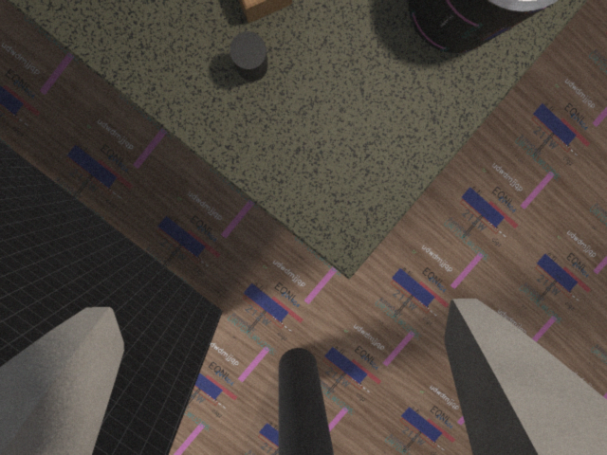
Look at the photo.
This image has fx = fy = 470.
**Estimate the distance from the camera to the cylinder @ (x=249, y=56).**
31 cm.

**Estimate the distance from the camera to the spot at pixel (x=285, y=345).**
110 cm.

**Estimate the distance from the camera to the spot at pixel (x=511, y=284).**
111 cm.

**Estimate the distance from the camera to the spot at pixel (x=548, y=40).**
37 cm.

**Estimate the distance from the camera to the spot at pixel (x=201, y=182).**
104 cm.

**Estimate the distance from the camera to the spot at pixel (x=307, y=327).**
110 cm.

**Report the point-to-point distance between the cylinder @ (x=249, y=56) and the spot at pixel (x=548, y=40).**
24 cm.

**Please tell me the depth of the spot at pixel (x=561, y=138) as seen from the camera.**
107 cm.

